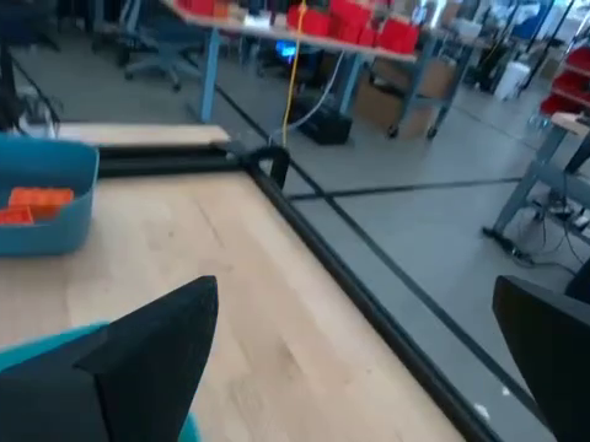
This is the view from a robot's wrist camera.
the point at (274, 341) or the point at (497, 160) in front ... point at (274, 341)
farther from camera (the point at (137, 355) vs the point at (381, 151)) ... point at (381, 151)
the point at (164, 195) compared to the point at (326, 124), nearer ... point at (164, 195)
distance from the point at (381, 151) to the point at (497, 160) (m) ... 1.4
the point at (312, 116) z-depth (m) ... 3.3
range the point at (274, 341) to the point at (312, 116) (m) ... 3.1
